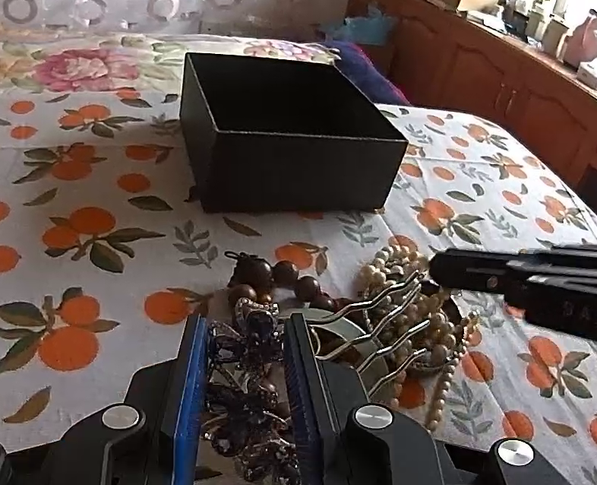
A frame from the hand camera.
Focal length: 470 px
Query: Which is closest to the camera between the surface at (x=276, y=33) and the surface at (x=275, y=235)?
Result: the surface at (x=275, y=235)
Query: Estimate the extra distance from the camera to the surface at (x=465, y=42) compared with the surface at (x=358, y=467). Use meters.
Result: 1.52 m
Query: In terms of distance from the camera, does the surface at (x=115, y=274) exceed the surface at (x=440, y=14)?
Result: no
